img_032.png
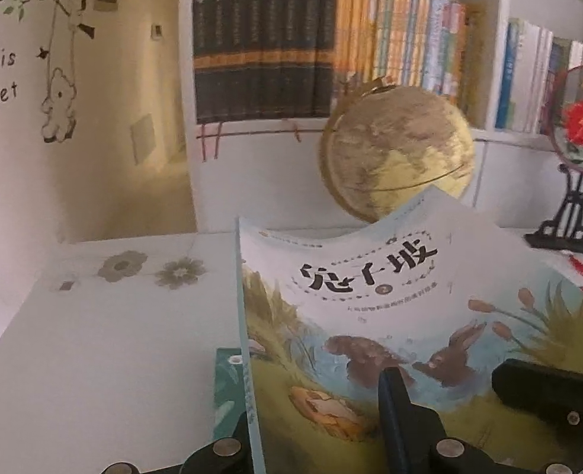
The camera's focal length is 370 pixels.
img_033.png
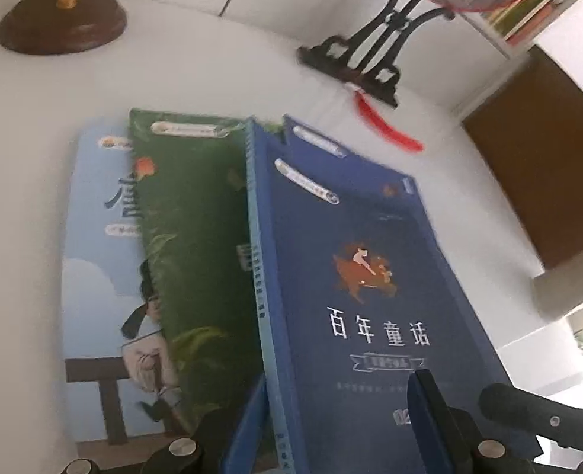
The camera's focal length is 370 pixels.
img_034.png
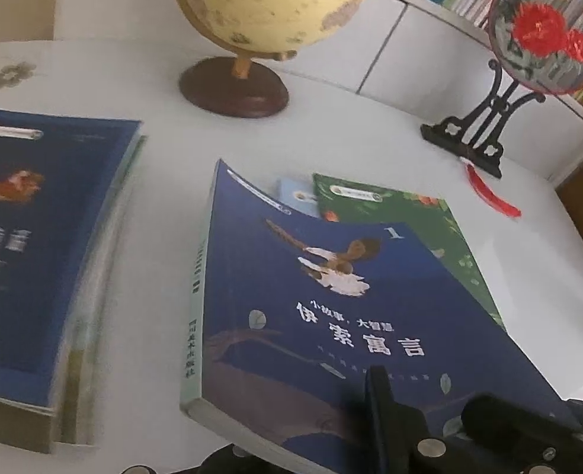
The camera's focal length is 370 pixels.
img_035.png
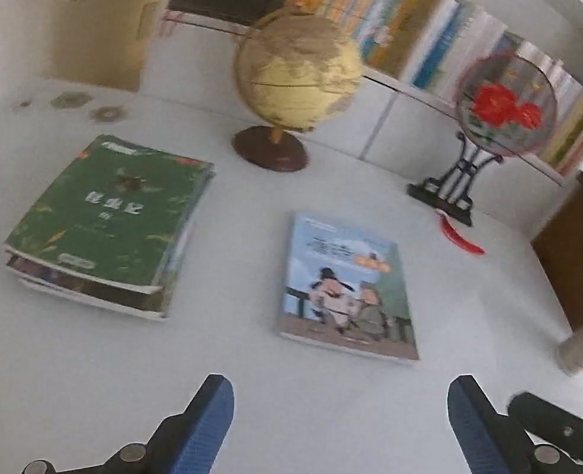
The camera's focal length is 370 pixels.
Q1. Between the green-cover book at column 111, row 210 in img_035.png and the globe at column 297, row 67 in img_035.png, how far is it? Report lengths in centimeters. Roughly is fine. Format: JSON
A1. {"result_cm": 30}

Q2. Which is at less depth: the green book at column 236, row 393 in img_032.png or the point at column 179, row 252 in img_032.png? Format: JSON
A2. {"result": "green book at column 236, row 393 in img_032.png"}

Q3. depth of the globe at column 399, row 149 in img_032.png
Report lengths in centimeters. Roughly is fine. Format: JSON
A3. {"result_cm": 38}

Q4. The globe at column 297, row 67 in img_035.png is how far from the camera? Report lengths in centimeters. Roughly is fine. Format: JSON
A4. {"result_cm": 46}

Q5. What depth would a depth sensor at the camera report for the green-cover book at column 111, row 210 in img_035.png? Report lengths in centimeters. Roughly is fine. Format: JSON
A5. {"result_cm": 34}

